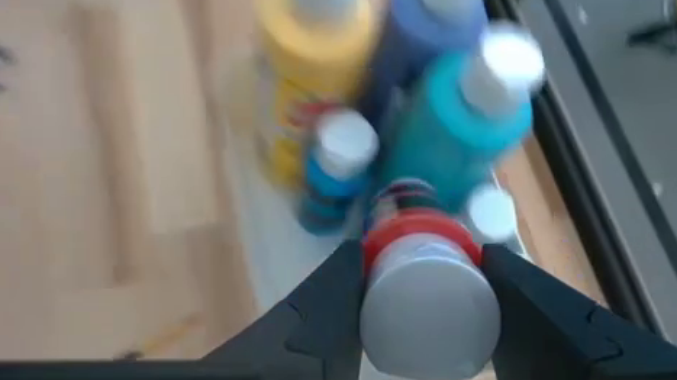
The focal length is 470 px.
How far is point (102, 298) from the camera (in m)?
0.26
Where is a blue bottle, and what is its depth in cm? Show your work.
Location: (464, 122)
Opposite edges: (420, 85), (515, 146)
Size in pixels = sqrt((515 - 420)**2 + (146 - 85)**2) = 113 px
Real size ~ 4.8 cm
Depth = focal length * real size / size in pixels = 470 * 4.8 / 113 = 20.0 cm
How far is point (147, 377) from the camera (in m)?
0.03
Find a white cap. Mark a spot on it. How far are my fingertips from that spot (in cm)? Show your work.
Where the fingertips would meet: at (433, 284), depth ~ 10.9 cm
White cap: at (505, 70), depth ~ 17.8 cm
Forward = object depth - fingertip depth = 17.8 - 10.9 = 6.9 cm
Right of the fingertips ~ 3.4 cm
Down from the fingertips ~ -6.9 cm
Total distance = sqrt(forward**2 + right**2 + down**2) = sqrt(6.9**2 + 3.4**2 + (-6.9)**2) = 10.3 cm
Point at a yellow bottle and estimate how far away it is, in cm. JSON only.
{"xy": [315, 10], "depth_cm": 18.6}
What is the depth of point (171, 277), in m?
0.28
